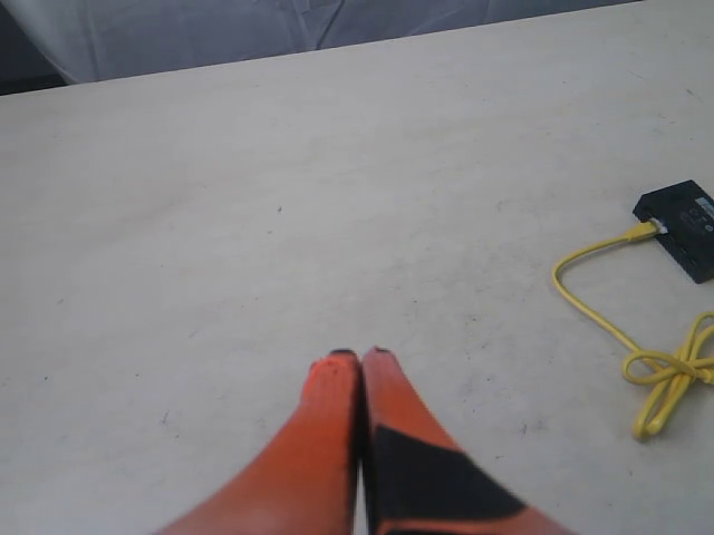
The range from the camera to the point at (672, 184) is 511 mm.
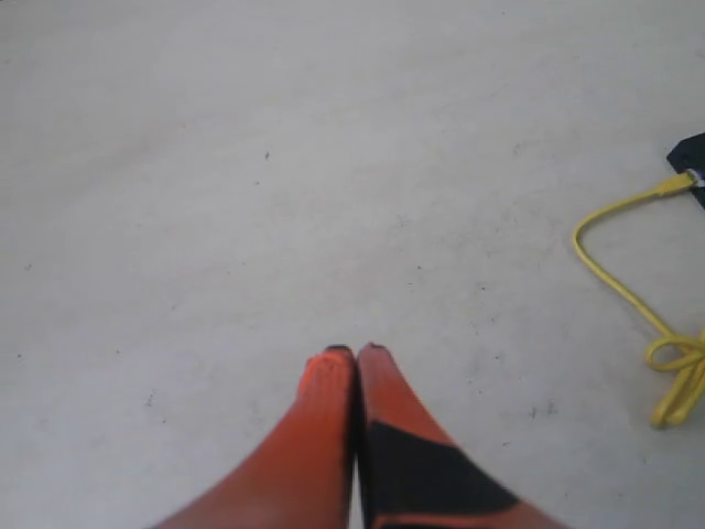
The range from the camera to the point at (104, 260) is 392 mm.
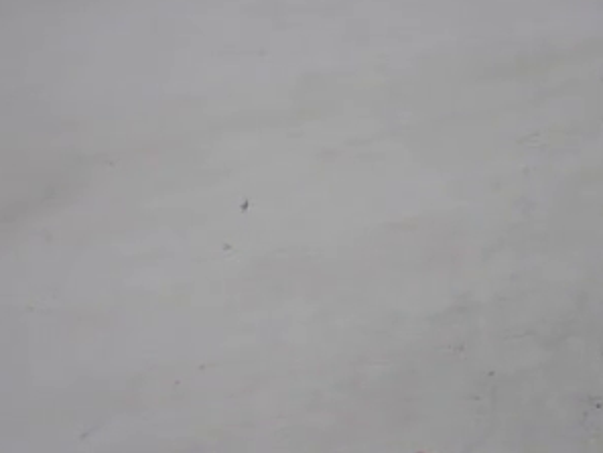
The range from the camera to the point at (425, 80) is 548 mm.
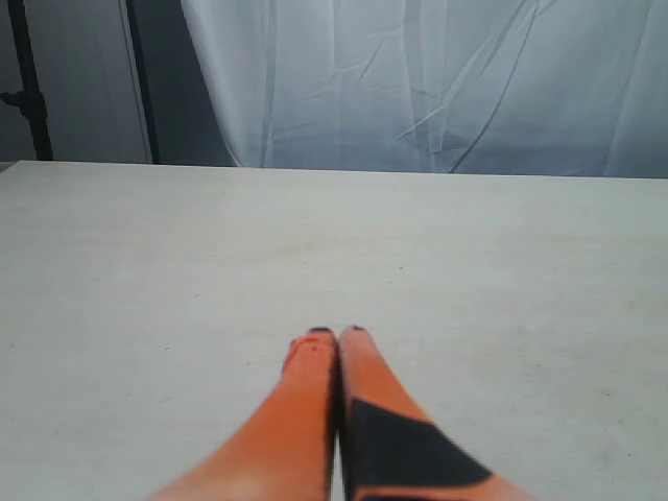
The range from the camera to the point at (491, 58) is 702 mm.
